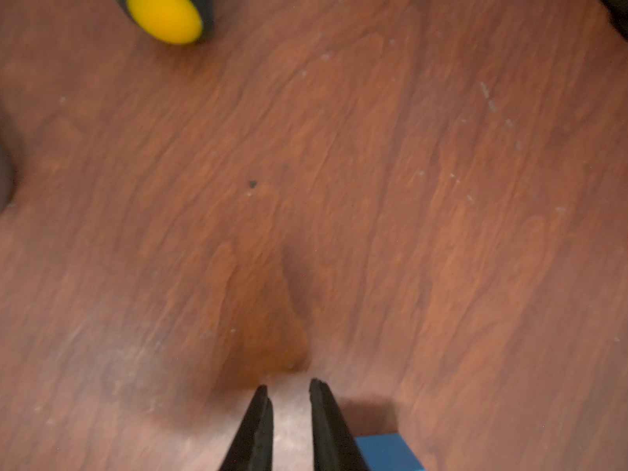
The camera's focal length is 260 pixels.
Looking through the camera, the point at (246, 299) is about 0.097 m away.
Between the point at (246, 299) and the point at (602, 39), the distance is 0.189 m.
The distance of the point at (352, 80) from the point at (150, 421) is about 0.140 m.
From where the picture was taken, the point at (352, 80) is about 0.102 m away.
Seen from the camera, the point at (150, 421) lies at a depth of 0.091 m.
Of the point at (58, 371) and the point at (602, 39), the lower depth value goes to the point at (58, 371).
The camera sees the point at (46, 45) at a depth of 0.077 m.
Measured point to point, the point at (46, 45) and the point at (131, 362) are 0.100 m apart.
